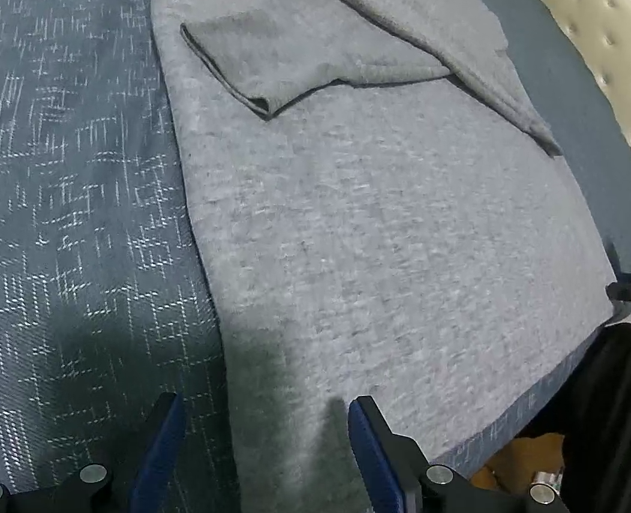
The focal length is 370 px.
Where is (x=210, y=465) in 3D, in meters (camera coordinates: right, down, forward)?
(-0.037, 0.075, 0.115)

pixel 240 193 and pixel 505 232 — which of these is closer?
pixel 240 193

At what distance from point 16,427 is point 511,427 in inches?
10.61

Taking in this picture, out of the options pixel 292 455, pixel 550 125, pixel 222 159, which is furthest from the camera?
pixel 550 125

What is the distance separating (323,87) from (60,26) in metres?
0.15

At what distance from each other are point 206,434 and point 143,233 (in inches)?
3.09

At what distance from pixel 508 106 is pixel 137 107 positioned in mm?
344

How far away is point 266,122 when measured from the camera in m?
0.17

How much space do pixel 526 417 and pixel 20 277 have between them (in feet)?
0.99

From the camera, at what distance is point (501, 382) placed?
195 millimetres

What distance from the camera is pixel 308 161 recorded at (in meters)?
0.17

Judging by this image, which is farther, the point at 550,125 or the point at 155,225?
the point at 550,125

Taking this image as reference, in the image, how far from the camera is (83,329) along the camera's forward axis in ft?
0.35

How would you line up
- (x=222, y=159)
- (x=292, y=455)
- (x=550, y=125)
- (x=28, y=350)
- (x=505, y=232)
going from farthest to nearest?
(x=550, y=125)
(x=505, y=232)
(x=222, y=159)
(x=292, y=455)
(x=28, y=350)

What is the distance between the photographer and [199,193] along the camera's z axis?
0.14 meters

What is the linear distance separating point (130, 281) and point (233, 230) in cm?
4.4

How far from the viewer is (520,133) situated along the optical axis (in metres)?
0.34

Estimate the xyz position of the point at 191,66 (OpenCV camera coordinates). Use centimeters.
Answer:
(-5.4, -9.1, 15.1)

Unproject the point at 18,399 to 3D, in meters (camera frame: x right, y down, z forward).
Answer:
(-0.099, 0.046, 0.088)

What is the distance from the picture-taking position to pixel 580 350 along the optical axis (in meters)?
0.28

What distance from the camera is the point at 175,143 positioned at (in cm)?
14.6

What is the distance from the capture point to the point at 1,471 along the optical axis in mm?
75

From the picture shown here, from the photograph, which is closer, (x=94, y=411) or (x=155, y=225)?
(x=94, y=411)
